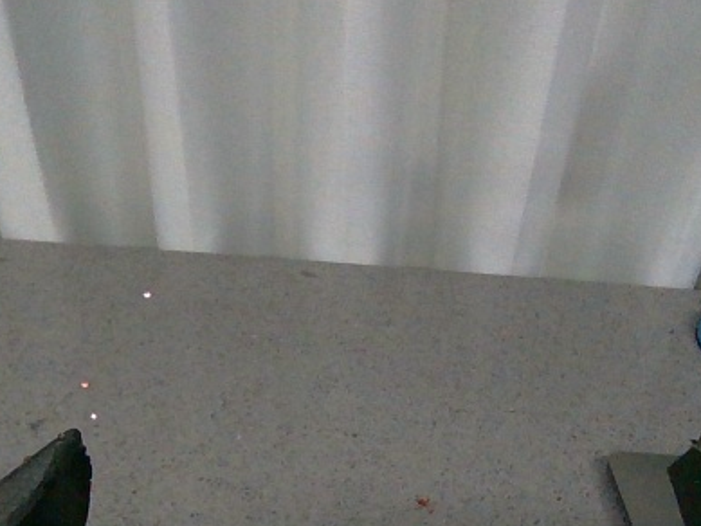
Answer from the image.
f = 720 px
Q: For this image, determine the depth of the spot at <436, 422>.
A: roughly 481 mm
Q: distance the spot at <211, 119> and the spot at <557, 89>
A: roughly 283 mm
Q: Let me know the depth of the spot at <211, 119>.
A: roughly 614 mm
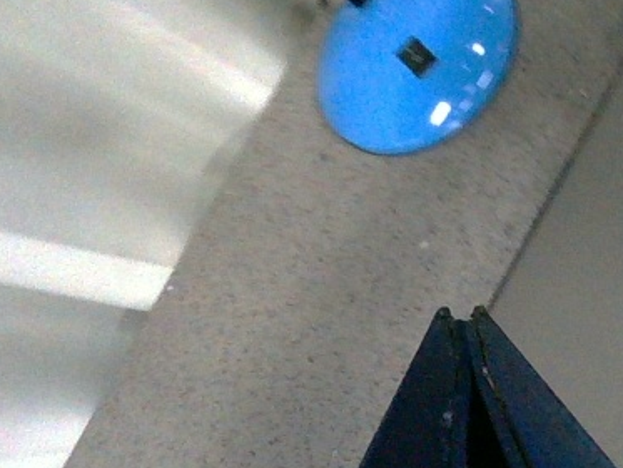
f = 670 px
Q: For this image, determine the depth of the spot at <418, 440>.
A: roughly 72 mm
Q: distance the spot at <304, 298> and the spot at <418, 440>
A: roughly 334 mm
Q: Let me know the depth of the spot at <598, 19>.
A: roughly 327 mm
